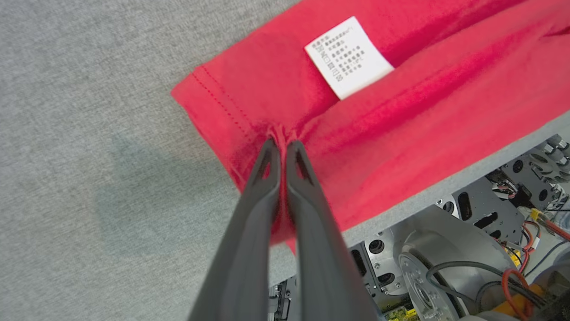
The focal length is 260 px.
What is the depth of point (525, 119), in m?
0.16
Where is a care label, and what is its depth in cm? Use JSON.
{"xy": [348, 56], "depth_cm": 12.9}
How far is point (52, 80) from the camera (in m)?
0.11
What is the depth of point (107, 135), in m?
0.12
